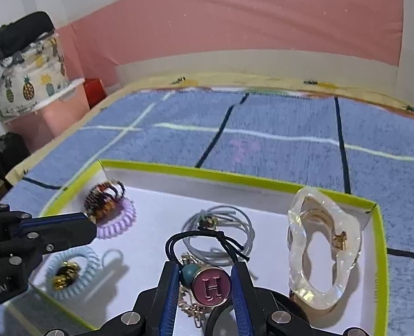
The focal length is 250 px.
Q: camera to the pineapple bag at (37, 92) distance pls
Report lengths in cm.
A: It's 108.5 cm away.
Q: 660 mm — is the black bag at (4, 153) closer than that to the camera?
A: no
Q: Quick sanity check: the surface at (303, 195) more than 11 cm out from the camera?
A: yes
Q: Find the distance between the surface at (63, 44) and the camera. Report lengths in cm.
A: Around 149.9 cm.
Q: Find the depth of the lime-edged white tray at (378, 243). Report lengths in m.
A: About 0.142 m.
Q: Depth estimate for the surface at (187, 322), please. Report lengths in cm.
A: Somewhere near 14.0 cm.
